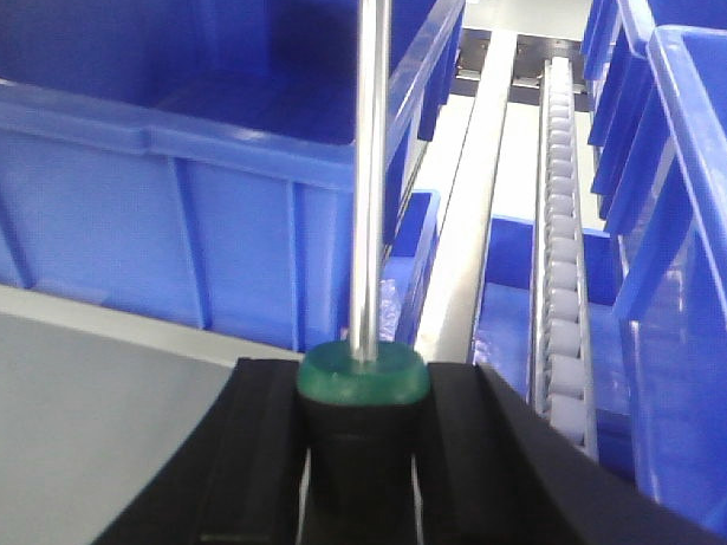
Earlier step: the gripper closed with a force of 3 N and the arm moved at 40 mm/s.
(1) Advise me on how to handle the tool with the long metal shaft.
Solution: Hold it firmly by its handle and keep the tip pointed away from people.
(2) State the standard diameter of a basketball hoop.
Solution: About 46 cm (18 inches)
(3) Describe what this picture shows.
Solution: A black gripper holds a tool with a long metal shaft, with blue plastic containers, a grey surface and metal rails behind it.
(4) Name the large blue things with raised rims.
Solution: Plastic bins
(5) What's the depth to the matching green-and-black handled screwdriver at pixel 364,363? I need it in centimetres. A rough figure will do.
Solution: 11 cm.
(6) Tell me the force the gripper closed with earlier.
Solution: The gripper closed with a force of 3 N.
